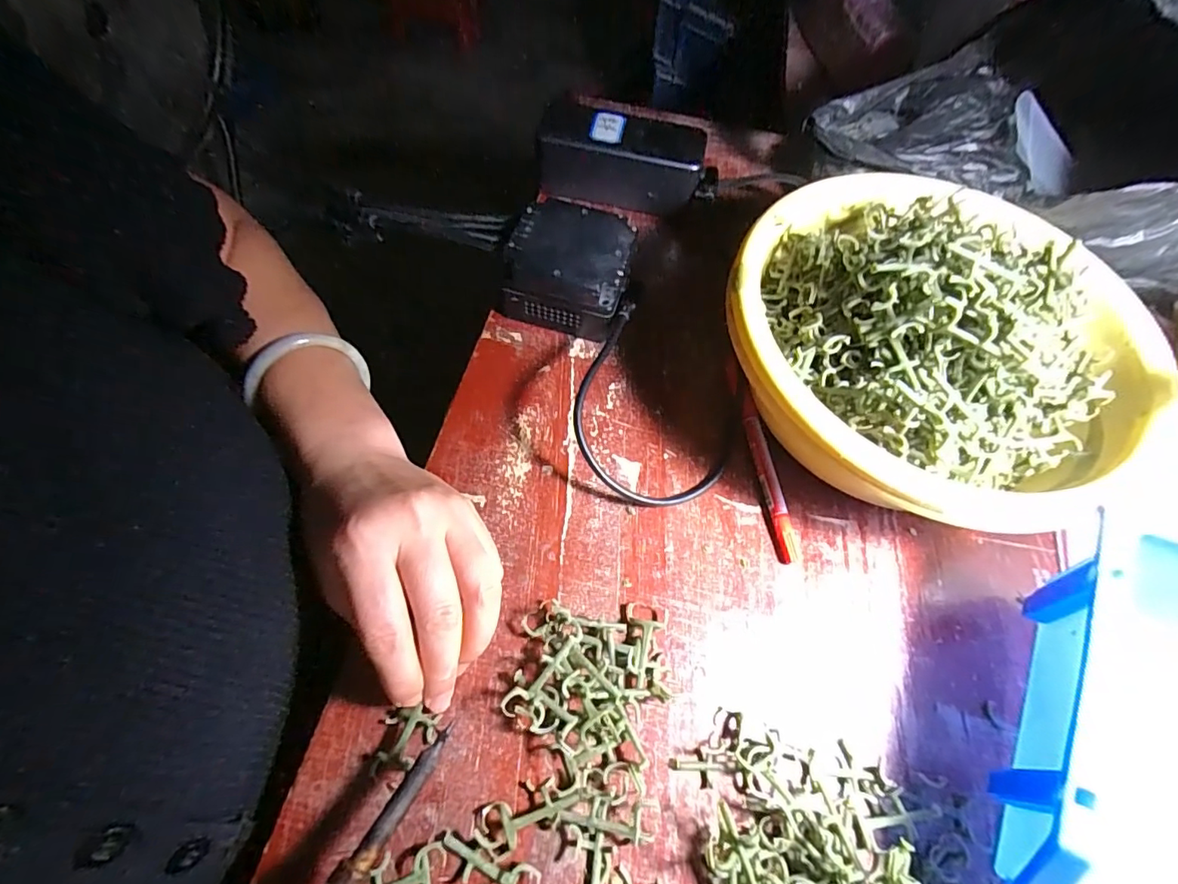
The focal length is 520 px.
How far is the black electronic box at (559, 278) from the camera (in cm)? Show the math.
Endpoints: (581, 205), (549, 329)
Actual span ≈ 8.8 cm
Span in the image = √((581 - 549)² + (329 - 205)²) = 128 px
Distance = focal length · actual span / span in the image = 520 · 8.8 / 128 = 35.8 cm
